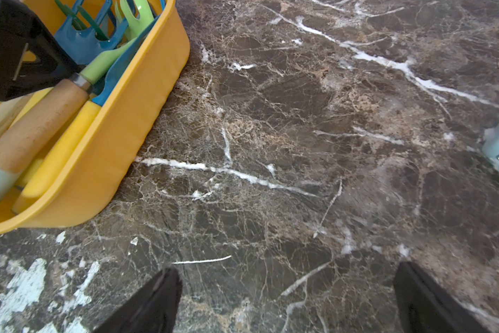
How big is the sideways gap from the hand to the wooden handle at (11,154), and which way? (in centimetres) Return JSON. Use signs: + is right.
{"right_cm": -21.4}
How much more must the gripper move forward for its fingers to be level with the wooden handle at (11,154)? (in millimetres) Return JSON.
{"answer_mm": 96}
